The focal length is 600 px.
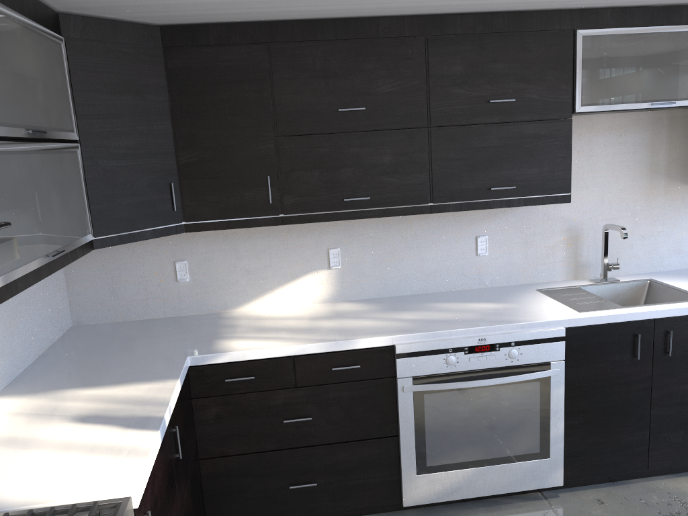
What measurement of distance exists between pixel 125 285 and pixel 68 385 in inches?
35.4

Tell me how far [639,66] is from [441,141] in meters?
1.03

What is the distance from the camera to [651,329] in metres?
2.78

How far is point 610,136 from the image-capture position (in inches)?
129

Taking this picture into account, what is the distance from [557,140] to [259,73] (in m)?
1.46

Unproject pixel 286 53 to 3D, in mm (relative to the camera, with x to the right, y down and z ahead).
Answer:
(-257, -956, 2664)

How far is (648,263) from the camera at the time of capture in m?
3.45

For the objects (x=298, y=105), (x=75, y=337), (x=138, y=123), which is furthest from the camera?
(x=75, y=337)

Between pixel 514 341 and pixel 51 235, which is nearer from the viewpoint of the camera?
pixel 51 235

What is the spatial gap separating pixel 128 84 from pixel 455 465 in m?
2.21

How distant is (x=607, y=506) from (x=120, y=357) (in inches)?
91.3

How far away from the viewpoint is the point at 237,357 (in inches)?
101

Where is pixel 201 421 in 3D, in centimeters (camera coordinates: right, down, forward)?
(-62, 67, 260)

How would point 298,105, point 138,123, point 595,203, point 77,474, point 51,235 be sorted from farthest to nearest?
point 595,203 > point 298,105 > point 138,123 > point 51,235 > point 77,474

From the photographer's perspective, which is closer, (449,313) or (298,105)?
(298,105)

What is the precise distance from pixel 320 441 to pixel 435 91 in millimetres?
1694

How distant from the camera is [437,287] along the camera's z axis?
332 centimetres

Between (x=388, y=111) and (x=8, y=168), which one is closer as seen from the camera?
(x=8, y=168)

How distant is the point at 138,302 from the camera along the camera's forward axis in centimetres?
313

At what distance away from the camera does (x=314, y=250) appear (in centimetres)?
319

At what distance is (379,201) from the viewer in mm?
2847

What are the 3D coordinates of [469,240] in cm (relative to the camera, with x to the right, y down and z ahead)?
(69, -15, 329)

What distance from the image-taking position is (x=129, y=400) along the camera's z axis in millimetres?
2105
